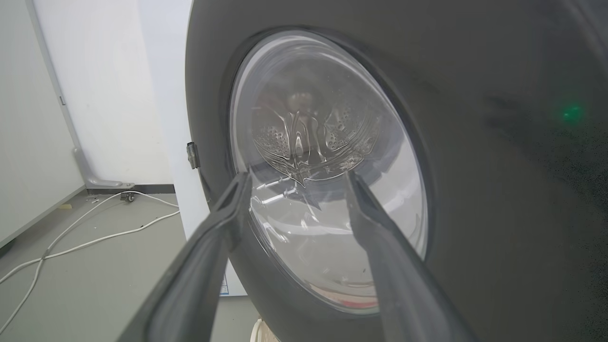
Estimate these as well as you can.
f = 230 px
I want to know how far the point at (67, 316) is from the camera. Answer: 23.1 in.
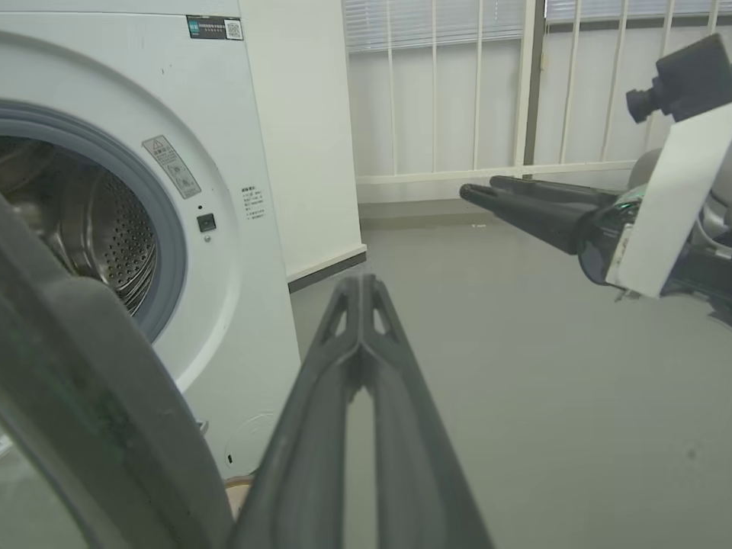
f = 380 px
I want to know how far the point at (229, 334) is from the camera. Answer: 22.3 in.
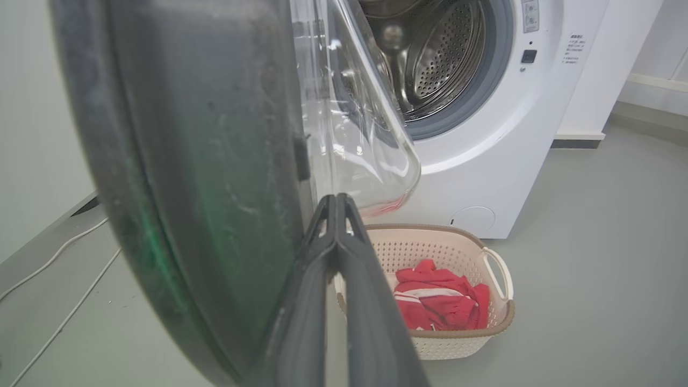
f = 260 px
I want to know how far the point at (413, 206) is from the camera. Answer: 26.2 in.
